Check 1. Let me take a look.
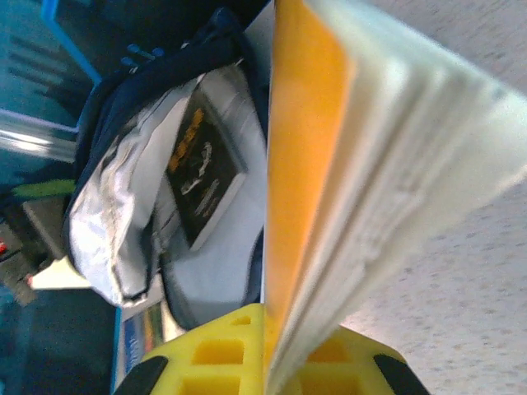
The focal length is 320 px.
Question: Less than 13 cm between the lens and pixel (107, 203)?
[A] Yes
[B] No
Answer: [B] No

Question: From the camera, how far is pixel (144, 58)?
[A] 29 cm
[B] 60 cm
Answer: [B] 60 cm

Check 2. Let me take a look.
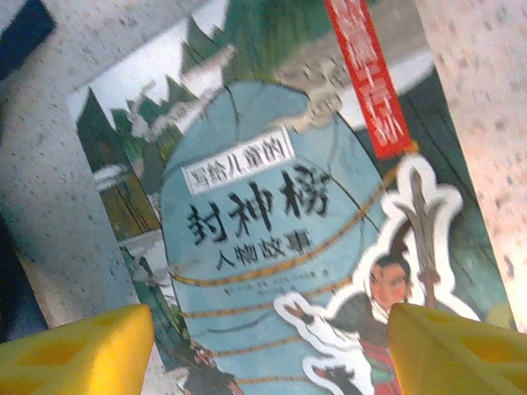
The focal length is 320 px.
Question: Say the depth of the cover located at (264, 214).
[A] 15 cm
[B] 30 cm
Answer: [A] 15 cm

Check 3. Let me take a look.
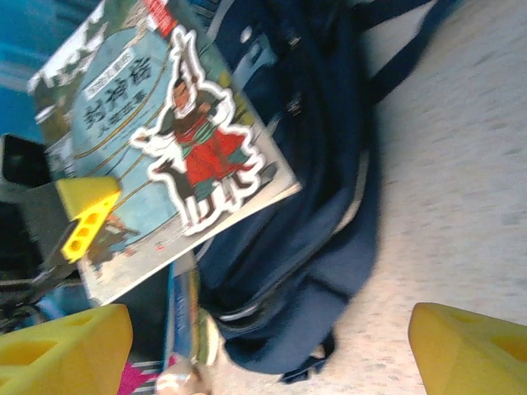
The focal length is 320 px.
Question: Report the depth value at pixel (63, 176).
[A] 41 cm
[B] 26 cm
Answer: [B] 26 cm

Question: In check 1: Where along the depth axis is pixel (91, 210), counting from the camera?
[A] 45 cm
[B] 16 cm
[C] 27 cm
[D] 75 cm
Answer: [C] 27 cm

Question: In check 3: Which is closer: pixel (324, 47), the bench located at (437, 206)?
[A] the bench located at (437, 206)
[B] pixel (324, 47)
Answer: [A] the bench located at (437, 206)

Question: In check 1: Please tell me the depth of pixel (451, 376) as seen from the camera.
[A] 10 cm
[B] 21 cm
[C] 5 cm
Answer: [B] 21 cm

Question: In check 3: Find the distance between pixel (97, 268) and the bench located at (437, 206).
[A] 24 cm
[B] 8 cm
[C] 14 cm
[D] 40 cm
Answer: [A] 24 cm

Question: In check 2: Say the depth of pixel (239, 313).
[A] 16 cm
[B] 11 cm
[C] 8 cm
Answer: [A] 16 cm

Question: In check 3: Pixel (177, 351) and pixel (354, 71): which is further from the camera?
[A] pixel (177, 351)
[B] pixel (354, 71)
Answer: [A] pixel (177, 351)

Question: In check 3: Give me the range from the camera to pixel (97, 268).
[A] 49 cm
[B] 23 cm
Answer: [B] 23 cm

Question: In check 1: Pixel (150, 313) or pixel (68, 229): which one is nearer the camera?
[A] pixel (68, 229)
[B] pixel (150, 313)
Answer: [A] pixel (68, 229)

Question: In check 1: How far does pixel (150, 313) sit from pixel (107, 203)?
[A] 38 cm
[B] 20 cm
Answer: [A] 38 cm

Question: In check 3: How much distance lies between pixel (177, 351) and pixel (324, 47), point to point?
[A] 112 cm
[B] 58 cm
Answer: [B] 58 cm

